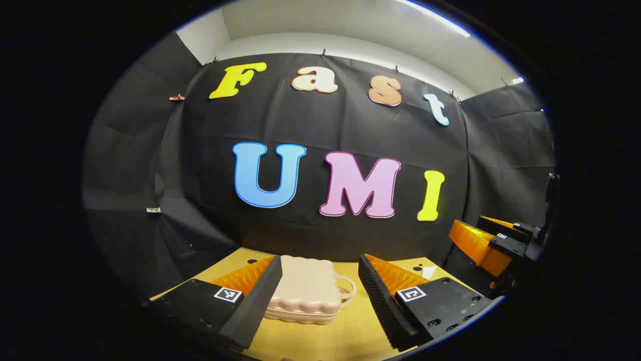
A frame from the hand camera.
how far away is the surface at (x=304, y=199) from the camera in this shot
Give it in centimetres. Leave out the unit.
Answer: 68.1
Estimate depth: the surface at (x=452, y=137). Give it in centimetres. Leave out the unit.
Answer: 70.4
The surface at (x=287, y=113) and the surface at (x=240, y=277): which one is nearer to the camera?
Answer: surface at (x=240, y=277)
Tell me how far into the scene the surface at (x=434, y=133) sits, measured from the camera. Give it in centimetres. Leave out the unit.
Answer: 69.9
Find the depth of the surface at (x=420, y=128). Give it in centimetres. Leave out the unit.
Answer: 69.6
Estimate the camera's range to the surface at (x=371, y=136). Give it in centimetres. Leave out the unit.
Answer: 68.4
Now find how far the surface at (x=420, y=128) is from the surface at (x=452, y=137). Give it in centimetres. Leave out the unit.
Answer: 28.3
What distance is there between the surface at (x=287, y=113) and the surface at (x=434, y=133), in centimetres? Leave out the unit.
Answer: 80.8
